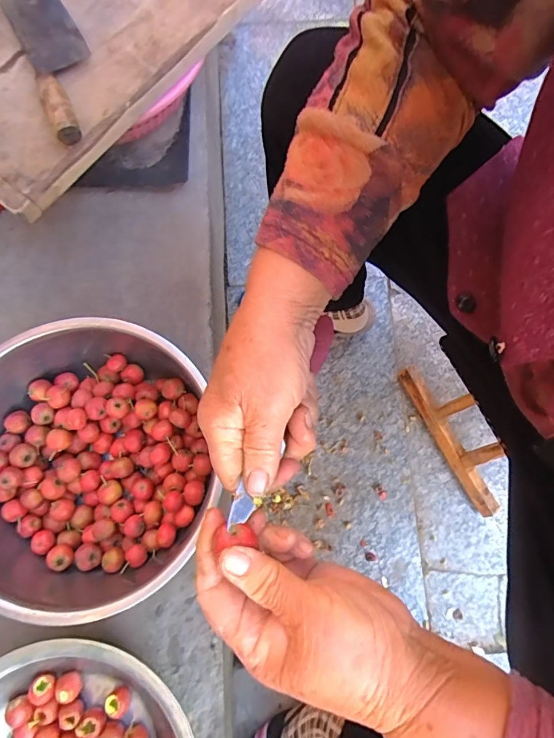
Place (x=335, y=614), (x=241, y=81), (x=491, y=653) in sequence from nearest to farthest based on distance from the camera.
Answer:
1. (x=335, y=614)
2. (x=491, y=653)
3. (x=241, y=81)

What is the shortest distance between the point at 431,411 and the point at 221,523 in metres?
0.549

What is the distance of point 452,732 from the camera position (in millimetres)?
203

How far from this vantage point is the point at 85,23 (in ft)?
1.569

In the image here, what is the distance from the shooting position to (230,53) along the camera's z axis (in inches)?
33.71

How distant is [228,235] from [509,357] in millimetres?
647

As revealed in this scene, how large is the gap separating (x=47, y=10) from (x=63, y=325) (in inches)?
14.30

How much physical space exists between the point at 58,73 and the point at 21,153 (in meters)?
0.101

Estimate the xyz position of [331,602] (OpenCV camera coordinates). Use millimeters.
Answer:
(28, 119, 222)

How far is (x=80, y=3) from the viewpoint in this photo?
47.9cm

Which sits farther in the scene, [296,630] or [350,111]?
[350,111]

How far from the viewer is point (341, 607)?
22.0 cm

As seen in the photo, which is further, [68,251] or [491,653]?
[491,653]

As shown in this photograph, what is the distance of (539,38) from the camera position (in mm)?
213

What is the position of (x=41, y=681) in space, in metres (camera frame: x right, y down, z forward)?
(-0.256, 0.339, 0.481)

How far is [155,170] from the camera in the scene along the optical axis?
0.597m

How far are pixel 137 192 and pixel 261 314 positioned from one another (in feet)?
1.481

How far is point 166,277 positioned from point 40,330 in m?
0.185

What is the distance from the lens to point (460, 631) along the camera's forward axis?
68.7 cm

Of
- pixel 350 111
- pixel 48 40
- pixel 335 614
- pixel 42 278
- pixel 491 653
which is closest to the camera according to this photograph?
pixel 335 614

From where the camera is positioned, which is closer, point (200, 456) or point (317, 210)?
point (317, 210)

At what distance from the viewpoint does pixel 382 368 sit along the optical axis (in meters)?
0.756

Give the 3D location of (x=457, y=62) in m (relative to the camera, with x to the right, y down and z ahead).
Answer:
(0.108, -0.183, 0.243)
